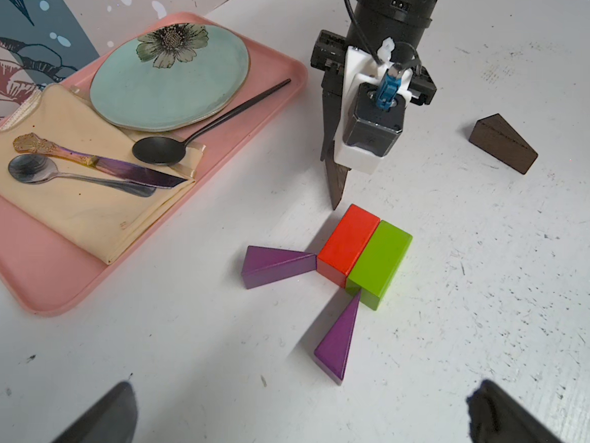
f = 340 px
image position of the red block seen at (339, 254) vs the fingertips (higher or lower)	Higher.
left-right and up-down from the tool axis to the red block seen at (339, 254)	31 mm to the right; 77 mm down.
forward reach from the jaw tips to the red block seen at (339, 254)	171 mm.
